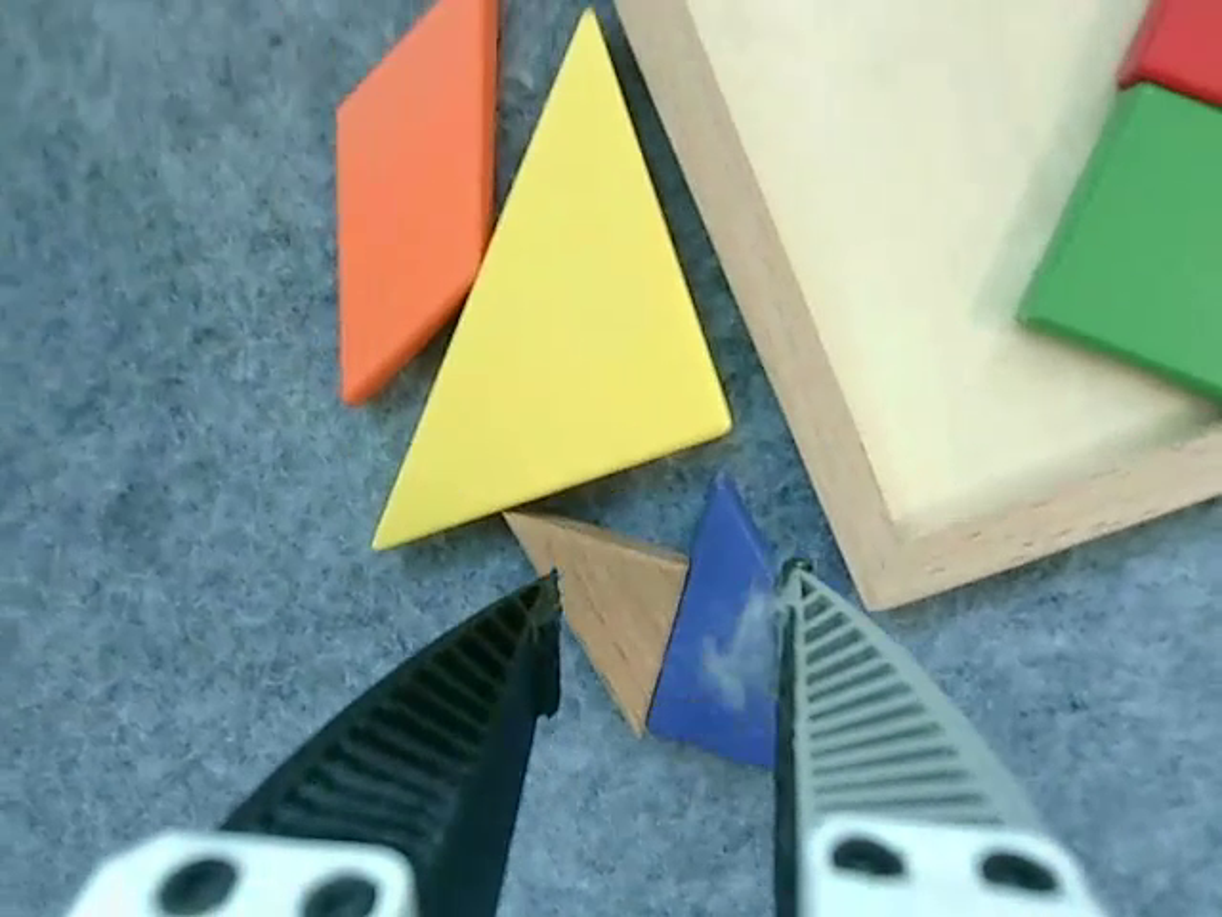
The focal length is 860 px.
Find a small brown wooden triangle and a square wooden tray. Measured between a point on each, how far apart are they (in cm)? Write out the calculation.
Small brown wooden triangle: at (608, 608), depth ≈ 15.2 cm
Square wooden tray: at (776, 287), depth ≈ 13.9 cm
Gap across the image ≈ 6.0 cm
Depth gap = 15.2 - 13.9 = 1.3 cm
Total distance = √(gap across the image² + depth gap²) = √(6.0² + 1.3²) = 6.1 cm
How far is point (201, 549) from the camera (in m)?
0.172
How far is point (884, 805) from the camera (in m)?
0.082
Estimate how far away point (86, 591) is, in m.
0.179
